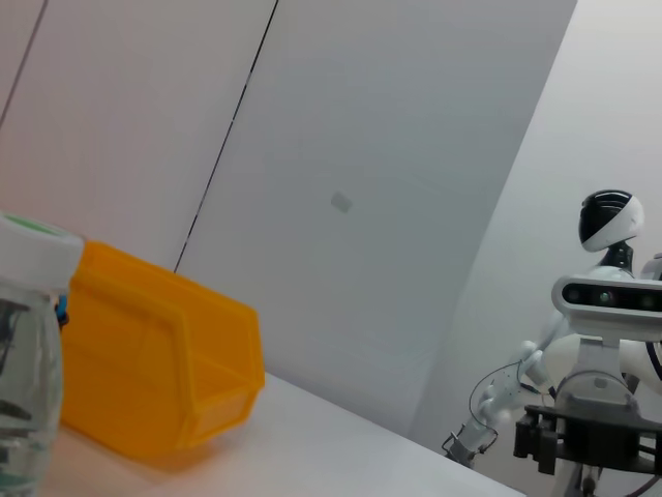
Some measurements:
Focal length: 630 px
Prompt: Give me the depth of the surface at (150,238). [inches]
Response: Approx. 33.1 inches.

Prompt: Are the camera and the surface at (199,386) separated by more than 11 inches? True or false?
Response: True.

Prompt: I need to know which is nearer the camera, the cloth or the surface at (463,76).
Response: Not visible.

